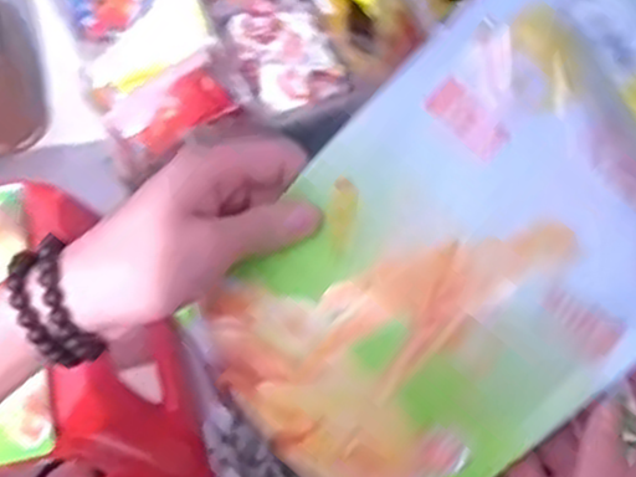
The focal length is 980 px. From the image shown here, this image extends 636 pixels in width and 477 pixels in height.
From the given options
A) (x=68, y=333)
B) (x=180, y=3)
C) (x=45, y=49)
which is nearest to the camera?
(x=68, y=333)

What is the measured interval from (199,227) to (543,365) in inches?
6.49

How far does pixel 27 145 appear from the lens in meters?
1.684

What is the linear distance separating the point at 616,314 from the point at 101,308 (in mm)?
225

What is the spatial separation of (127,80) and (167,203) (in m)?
1.114

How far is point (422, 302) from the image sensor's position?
17.01 inches

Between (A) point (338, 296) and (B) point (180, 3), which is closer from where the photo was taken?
(A) point (338, 296)

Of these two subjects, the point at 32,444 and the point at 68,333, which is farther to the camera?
the point at 32,444

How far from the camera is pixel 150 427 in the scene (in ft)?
4.458

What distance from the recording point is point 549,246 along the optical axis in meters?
0.421

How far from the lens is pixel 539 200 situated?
416mm

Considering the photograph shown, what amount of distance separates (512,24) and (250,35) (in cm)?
103.1

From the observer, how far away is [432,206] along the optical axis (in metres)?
0.429

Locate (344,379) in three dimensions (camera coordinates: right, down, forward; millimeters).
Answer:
(12, 63, 440)

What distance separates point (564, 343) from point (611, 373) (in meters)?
0.027

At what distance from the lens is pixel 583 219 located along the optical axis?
1.364 ft

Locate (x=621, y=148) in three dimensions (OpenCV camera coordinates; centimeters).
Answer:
(13.3, -3.9, 42.3)

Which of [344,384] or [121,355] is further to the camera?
[121,355]

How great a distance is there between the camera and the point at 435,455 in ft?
1.467

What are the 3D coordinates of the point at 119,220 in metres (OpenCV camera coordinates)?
(-0.086, -0.008, 0.424)

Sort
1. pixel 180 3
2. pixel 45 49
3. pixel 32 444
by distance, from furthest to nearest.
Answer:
pixel 45 49 → pixel 180 3 → pixel 32 444

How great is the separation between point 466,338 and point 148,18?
1.112m

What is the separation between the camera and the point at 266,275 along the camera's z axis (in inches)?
17.61
